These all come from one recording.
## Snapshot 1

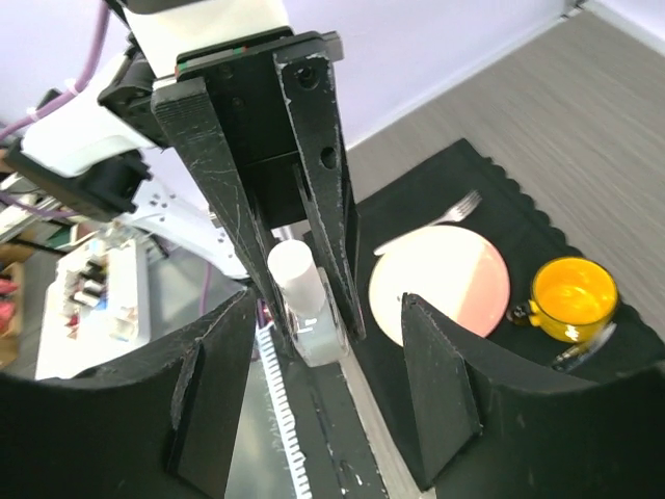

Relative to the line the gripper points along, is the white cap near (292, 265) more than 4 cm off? No
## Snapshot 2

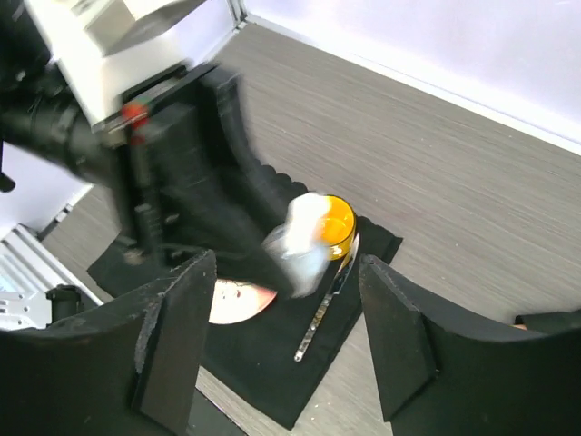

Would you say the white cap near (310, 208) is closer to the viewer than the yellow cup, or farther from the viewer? Closer
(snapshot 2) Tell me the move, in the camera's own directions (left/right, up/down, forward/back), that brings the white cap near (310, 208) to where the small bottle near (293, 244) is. Left: 0.8 cm / down: 1.9 cm / forward: 1.4 cm
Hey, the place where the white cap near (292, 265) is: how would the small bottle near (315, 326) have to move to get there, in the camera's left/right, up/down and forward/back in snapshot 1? Left: 0.7 cm / up: 2.6 cm / back: 2.4 cm
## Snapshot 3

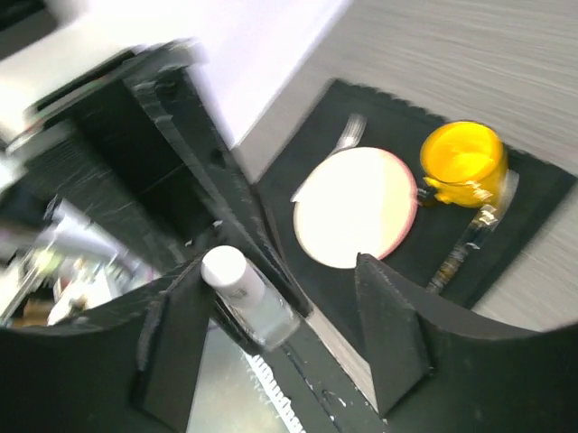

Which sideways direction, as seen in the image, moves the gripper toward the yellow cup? Right
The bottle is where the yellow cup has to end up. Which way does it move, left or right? Left
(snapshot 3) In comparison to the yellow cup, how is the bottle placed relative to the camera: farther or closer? Closer
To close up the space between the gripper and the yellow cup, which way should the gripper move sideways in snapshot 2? Right
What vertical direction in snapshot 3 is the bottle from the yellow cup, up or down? Down
